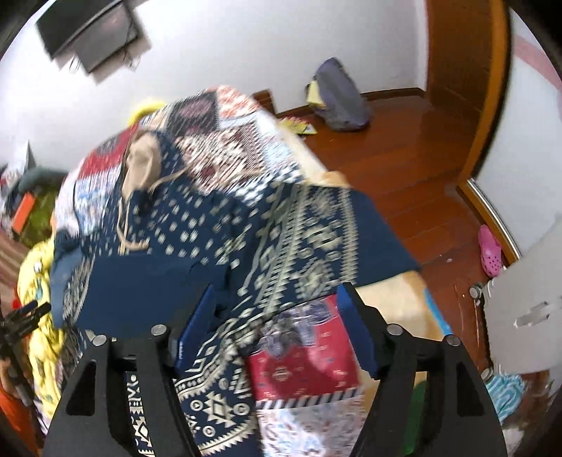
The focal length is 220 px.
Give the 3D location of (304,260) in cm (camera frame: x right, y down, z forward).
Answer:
(3.2, 2.9, 22.2)

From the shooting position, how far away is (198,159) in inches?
17.22

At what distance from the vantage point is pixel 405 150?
0.984 meters

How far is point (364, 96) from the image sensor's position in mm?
1312

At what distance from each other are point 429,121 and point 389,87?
0.459m

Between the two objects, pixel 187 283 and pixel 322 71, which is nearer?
pixel 187 283

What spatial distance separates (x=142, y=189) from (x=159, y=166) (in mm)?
98

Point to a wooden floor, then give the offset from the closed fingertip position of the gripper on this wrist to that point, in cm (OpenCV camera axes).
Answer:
(404,158), offset (69.5, -43.0, 82.6)

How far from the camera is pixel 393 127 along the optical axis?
110.9 centimetres

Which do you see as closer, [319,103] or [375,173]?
[375,173]

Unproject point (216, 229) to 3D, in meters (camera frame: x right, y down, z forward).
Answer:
(-0.071, -0.004, 0.262)

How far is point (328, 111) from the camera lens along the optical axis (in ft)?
3.674

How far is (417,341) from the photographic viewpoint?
0.063 m

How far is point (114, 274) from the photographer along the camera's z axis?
10.64 inches

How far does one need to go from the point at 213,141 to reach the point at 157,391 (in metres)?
0.497

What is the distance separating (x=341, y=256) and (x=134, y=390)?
0.948ft

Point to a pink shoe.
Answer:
(490, 251)

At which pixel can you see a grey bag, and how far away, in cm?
[341, 98], 105.6 cm

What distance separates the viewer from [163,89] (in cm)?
97.9
